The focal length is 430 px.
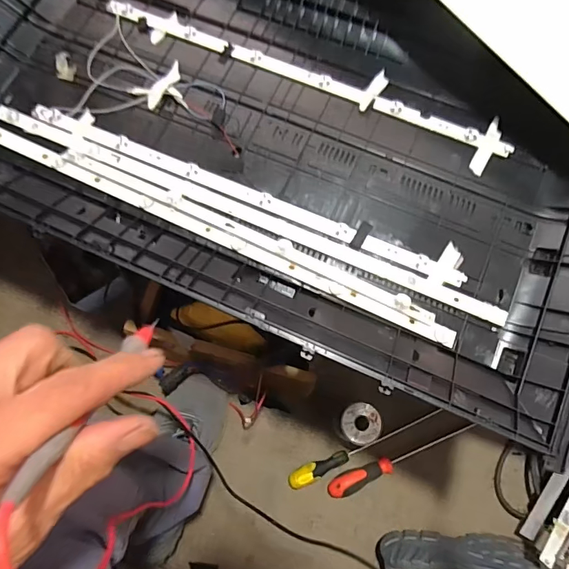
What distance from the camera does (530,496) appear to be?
65.4 centimetres

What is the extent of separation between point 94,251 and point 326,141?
263mm

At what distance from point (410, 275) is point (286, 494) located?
0.418m

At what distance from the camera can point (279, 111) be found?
0.477 m

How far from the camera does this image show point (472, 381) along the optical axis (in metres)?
0.380

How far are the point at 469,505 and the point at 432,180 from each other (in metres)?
0.519

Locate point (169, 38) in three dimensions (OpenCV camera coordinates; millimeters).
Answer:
(-135, -291, 513)

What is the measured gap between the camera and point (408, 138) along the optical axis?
0.464m

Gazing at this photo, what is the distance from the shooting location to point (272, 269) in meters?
0.424

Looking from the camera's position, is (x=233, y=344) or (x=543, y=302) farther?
(x=233, y=344)

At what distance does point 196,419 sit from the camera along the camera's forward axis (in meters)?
0.599

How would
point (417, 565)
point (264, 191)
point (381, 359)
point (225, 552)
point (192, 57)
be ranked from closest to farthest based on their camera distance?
point (381, 359) < point (264, 191) < point (192, 57) < point (417, 565) < point (225, 552)

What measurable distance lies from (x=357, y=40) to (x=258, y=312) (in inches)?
13.41

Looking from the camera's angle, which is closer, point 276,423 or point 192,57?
point 192,57

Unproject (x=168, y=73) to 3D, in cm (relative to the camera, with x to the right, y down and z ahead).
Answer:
(-13.3, -24.3, 49.7)

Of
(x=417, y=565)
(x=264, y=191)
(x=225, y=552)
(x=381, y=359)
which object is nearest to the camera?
(x=381, y=359)

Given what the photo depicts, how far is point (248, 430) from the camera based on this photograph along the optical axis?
675mm

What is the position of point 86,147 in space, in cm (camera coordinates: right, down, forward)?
(-21.4, -14.8, 46.8)

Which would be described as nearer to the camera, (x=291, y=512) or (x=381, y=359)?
(x=381, y=359)

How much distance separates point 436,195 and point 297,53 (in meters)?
0.232

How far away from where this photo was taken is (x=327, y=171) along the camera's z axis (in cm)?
46.0

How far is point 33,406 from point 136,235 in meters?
0.290

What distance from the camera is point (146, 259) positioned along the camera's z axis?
0.406m
